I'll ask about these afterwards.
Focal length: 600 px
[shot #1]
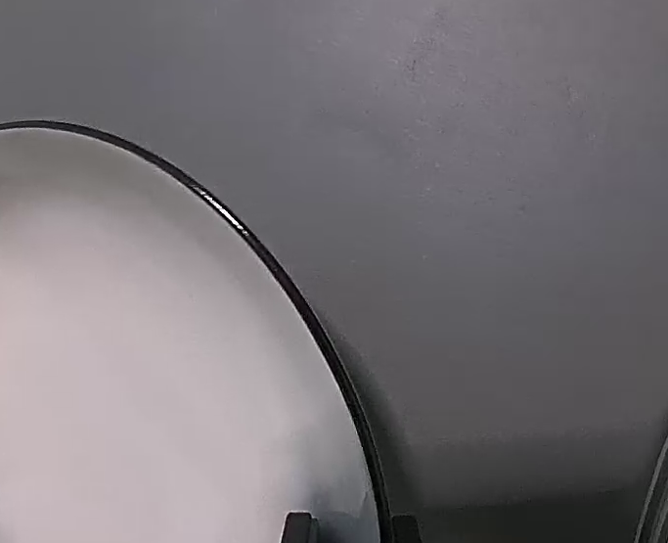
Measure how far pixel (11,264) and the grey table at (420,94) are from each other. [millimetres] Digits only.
103
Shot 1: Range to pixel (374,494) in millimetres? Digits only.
105
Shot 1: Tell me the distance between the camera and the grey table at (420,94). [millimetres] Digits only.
127
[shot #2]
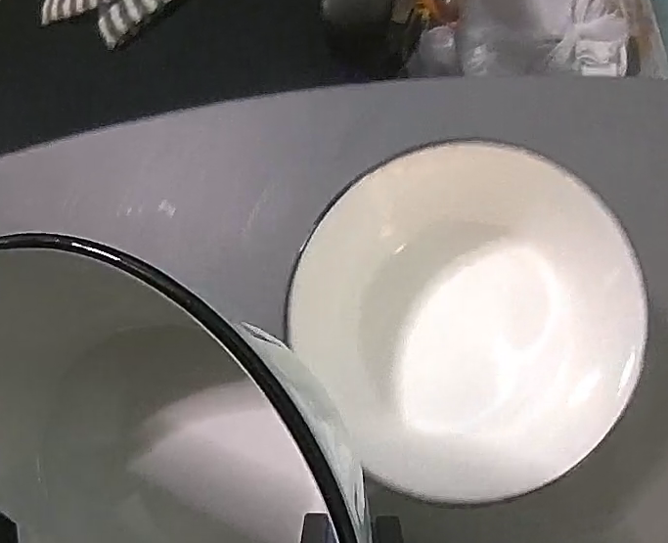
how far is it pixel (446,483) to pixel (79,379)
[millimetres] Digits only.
116
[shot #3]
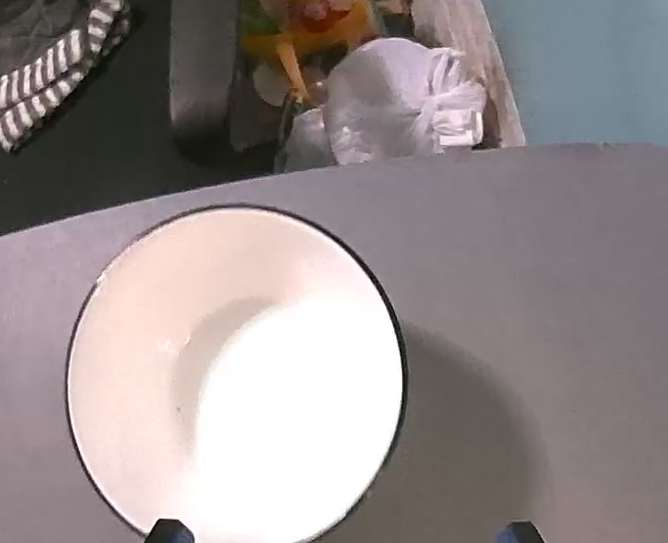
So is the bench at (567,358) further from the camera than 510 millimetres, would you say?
No.
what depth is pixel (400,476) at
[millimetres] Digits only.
254
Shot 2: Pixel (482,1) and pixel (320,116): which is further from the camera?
pixel (482,1)
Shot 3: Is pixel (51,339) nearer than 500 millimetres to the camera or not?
Yes.
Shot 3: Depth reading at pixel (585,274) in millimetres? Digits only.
271
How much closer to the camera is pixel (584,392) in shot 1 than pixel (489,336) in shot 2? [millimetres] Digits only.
107
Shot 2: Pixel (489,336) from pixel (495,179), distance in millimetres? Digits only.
63
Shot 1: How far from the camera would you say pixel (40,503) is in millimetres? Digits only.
138
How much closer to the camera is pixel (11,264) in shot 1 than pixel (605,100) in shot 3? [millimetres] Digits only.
256
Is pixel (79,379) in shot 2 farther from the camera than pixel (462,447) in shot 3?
No.
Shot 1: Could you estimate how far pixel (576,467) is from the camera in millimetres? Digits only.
115
